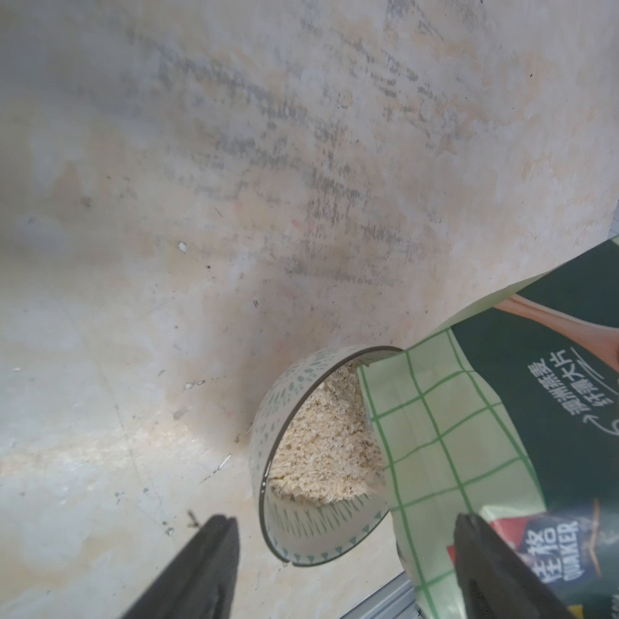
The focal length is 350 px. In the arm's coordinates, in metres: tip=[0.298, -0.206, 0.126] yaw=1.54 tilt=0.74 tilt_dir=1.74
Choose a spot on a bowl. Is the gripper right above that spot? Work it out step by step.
Bowl: pixel (310, 531)
Spot straight below the gripper: (185, 377)
Gap right in the picture ≈ 0.041 m
Gap up in the picture ≈ -0.087 m
Picture right, in the arm's axes = (cos(yaw), sin(yaw)) = (cos(1.54), sin(1.54)) = (0.031, 1.000)
Picture up, in the arm's axes = (-sin(yaw), cos(yaw)) = (-1.000, 0.031)
Move = gap right × picture right + gap up × picture up = 0.041 × (0.031, 1.000) + (-0.087) × (-1.000, 0.031) = (0.088, 0.038) m
Goal = tip + move = (0.298, -0.206) + (0.088, 0.038) = (0.386, -0.168) m
Length of the move = √(0.088² + 0.038²) = 0.096 m
Lined up (within 0.02 m)? 0.096 ≥ 0.02, so no
